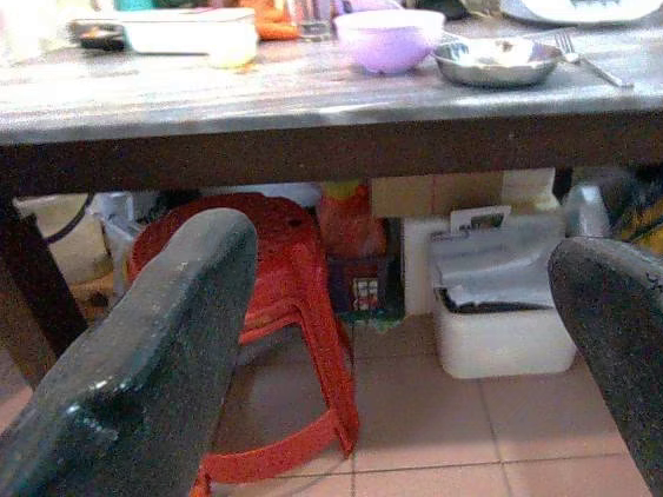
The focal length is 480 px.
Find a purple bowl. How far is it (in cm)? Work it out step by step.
Pixel: (389, 38)
Endpoints: (338, 41), (439, 41)
Apparent size = 439 - 338 = 101 px
Real size ≈ 12.5 cm
Distance = focal length * real size / apparent size = 480 * 12.5 / 101 = 59.4 cm
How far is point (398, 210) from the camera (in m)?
1.089
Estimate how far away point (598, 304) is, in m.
0.088
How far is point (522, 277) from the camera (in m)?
0.965
